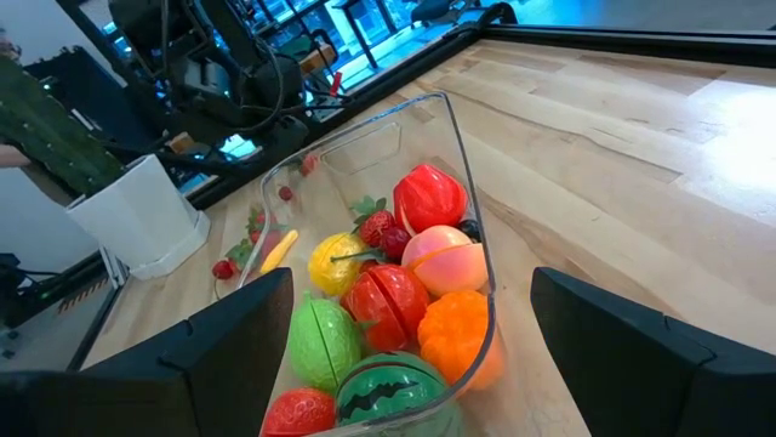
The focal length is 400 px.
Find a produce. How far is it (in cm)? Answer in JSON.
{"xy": [324, 341], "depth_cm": 24.0}
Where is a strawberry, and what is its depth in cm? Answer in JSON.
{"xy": [394, 238], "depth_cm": 29.1}
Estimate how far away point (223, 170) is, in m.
0.706
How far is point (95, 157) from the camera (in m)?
0.524
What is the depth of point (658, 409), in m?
0.066
